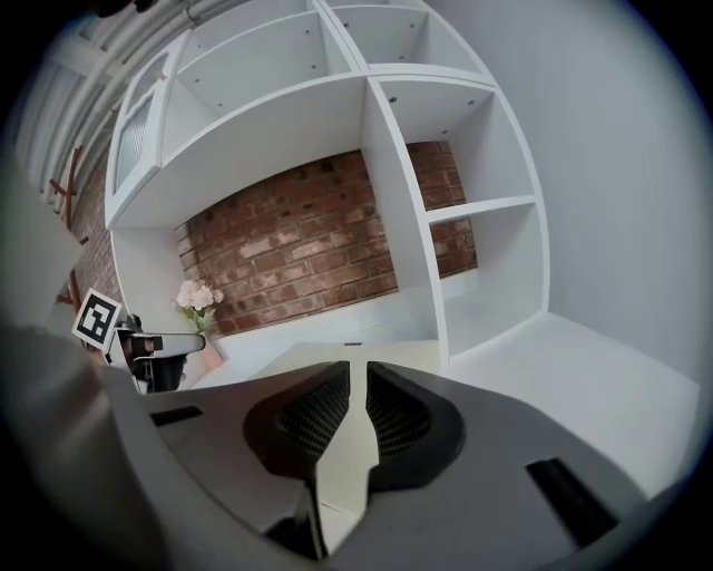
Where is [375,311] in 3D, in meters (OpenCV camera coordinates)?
(0.052, 0.085, 0.482)

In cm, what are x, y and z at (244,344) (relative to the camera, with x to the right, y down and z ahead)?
(-38.3, 20.8, 48.9)

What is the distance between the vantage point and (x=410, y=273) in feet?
1.05

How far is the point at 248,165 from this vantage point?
0.32 meters

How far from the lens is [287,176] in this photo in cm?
47.3

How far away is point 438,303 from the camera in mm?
241

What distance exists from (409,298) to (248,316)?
562 millimetres

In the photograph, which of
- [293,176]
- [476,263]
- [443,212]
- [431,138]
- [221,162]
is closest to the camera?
[443,212]

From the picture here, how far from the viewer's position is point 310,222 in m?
0.51

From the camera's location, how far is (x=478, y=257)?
45.5 cm

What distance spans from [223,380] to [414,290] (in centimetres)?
61.0

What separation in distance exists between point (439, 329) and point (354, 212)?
41.8 centimetres

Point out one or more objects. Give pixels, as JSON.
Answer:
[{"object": "cream board", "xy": [340, 461]}]

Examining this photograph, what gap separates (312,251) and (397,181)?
360 mm

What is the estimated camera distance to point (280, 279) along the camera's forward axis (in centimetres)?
54.0

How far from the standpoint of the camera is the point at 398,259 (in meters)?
0.38

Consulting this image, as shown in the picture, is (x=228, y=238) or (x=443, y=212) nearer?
(x=443, y=212)

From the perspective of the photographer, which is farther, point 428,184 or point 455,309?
point 428,184
